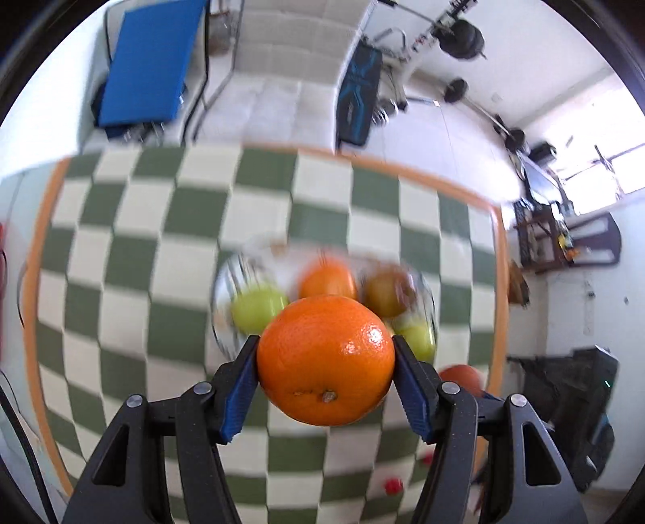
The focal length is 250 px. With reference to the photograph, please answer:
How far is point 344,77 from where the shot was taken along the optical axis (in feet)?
3.509

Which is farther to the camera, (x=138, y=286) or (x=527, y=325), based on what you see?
(x=527, y=325)

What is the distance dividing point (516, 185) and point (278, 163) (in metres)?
2.446

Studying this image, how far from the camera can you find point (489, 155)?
5.373 feet

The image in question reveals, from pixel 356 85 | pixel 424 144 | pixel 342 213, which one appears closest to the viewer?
pixel 342 213

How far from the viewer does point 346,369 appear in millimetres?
82

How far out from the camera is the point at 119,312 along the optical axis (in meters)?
0.229

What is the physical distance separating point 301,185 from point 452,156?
1645mm

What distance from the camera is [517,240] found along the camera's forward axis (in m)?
1.566

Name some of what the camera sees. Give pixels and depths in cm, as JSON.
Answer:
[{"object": "checkered worktop", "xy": [133, 242], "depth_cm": 24.5}, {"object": "bright orange", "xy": [325, 359], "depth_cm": 8.1}]

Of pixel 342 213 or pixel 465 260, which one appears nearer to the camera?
pixel 342 213

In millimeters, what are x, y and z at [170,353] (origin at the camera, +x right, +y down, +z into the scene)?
(-184, 95, 244)

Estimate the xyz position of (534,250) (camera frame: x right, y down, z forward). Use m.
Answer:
(1.816, -0.205, 1.562)

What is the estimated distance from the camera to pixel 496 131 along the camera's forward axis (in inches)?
70.71

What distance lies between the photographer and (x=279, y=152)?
0.313 meters

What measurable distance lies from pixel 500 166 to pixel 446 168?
2.809 feet

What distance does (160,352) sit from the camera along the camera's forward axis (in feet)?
0.786

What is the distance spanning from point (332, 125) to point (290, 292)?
2.126 ft
